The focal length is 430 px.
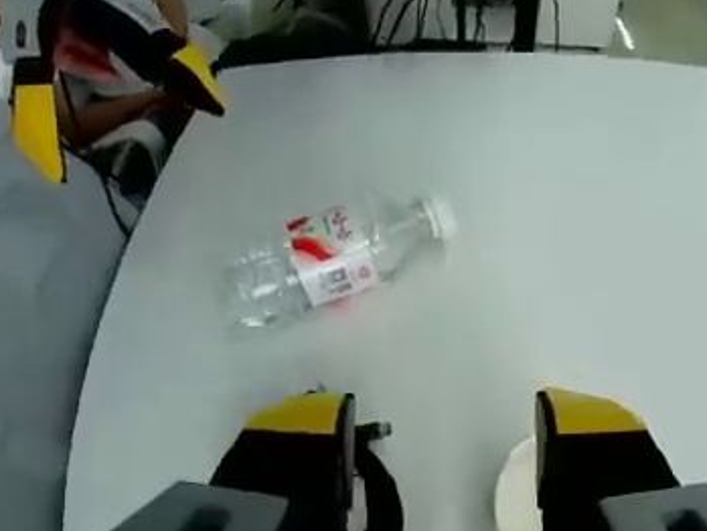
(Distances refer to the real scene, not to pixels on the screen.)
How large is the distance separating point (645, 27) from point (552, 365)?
2.627m

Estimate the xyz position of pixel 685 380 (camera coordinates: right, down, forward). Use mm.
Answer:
(223, 92, 225)

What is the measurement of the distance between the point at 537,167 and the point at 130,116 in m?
0.784

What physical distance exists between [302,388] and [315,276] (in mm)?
77

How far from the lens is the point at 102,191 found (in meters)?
0.373

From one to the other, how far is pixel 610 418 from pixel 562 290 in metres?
0.223

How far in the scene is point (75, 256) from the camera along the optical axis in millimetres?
346

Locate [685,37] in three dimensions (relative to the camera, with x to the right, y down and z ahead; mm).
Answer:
(1963, -1331, 1712)

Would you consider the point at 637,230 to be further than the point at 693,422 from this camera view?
Yes

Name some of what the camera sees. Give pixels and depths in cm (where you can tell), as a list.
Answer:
- water bottle (333,260)
- table (657,215): 29.8 cm
- paper cup (517,499): 21.7 cm
- black cable (369,499)

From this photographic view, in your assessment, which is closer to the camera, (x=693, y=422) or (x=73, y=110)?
(x=693, y=422)

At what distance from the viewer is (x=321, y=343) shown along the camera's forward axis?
299 millimetres

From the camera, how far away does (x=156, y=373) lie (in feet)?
0.997

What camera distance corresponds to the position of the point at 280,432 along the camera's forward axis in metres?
0.093

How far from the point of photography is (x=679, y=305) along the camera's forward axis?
25.4cm

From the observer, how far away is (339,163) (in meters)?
0.391

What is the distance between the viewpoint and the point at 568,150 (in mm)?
355

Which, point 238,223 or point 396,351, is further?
point 238,223
